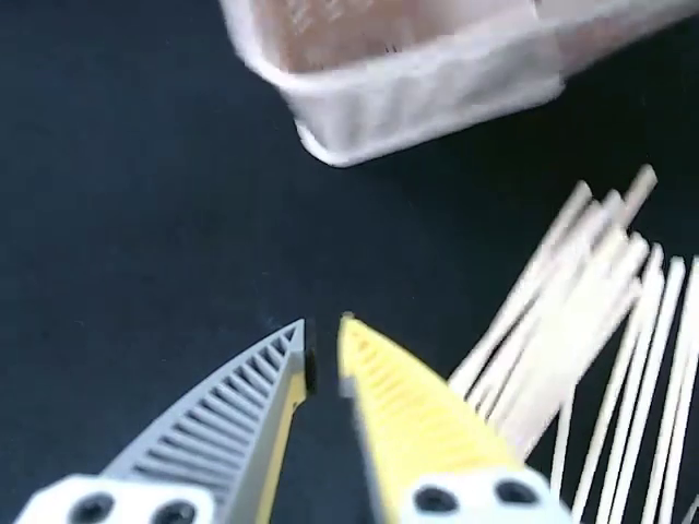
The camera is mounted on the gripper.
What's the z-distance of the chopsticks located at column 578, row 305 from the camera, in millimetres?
It's about 268 millimetres away.
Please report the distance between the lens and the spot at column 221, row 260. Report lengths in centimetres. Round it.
Depth: 28 centimetres.
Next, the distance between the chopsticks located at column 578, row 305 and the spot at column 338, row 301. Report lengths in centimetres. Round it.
About 13 centimetres apart.
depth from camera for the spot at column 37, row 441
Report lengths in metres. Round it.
I'd say 0.29 metres.
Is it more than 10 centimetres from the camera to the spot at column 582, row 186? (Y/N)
Y
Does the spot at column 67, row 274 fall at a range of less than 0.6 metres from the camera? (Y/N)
Y
